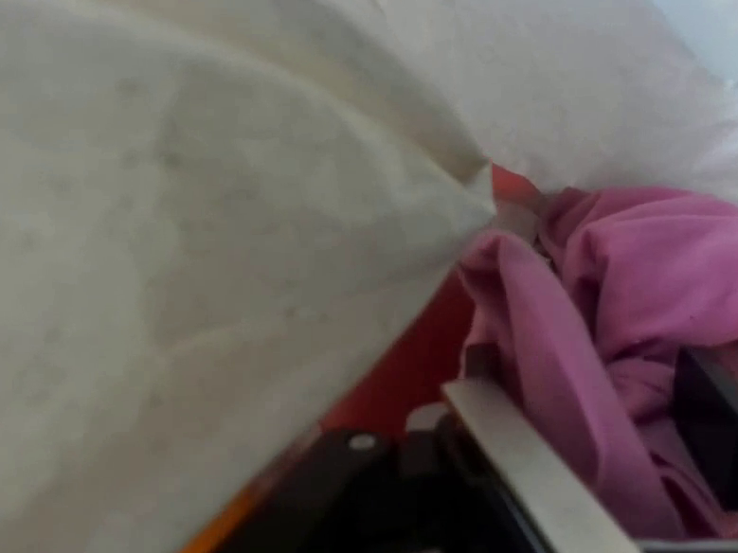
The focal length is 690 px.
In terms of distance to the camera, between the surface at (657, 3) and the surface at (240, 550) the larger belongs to the surface at (657, 3).
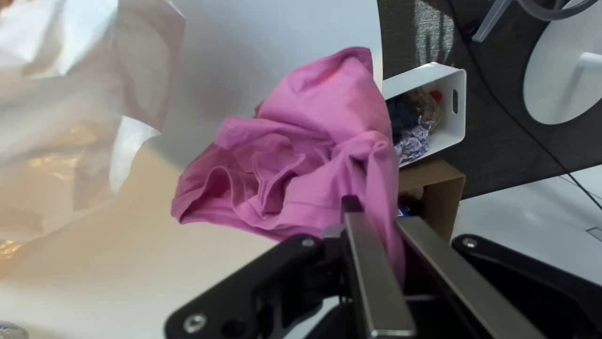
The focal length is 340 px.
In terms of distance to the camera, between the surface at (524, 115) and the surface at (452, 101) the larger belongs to the surface at (524, 115).
